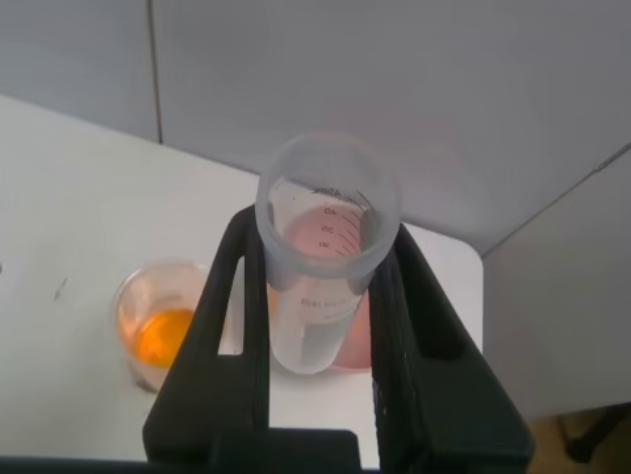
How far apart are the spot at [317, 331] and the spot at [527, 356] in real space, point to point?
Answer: About 705 mm.
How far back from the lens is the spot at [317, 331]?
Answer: About 124 mm.
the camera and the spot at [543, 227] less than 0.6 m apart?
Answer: Yes.
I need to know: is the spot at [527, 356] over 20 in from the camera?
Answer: Yes.
